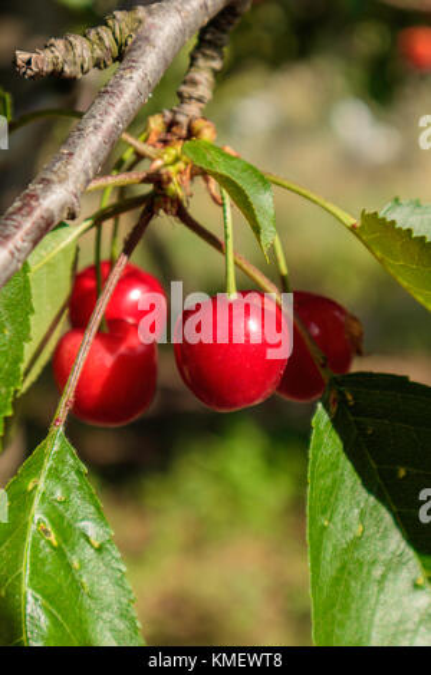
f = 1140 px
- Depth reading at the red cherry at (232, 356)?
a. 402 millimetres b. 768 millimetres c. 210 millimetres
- c.
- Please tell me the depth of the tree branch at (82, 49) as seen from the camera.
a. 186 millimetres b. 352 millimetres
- a.
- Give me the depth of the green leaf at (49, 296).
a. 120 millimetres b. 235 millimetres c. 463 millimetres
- b.
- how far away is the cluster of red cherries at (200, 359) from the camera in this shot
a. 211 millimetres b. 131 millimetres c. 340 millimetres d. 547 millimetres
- a.
